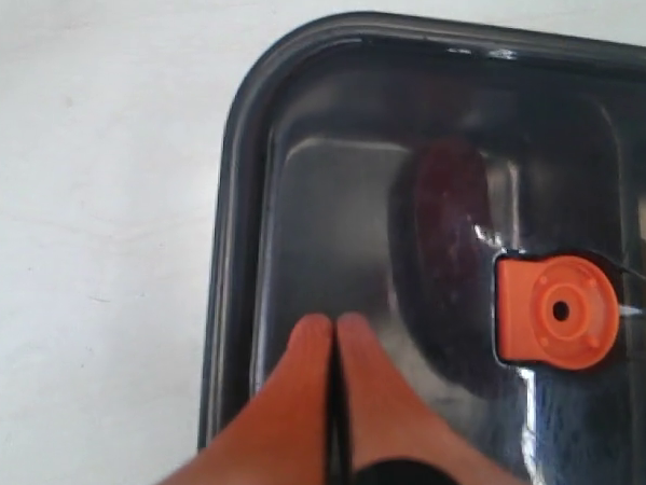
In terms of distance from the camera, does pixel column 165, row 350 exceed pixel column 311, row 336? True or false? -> true
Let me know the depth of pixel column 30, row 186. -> approx. 16.9 centimeters
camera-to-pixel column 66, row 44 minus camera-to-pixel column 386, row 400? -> approx. 9.1 centimeters
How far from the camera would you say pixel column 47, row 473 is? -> approx. 16.6 centimeters
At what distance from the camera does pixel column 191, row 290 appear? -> approx. 17.8 centimeters
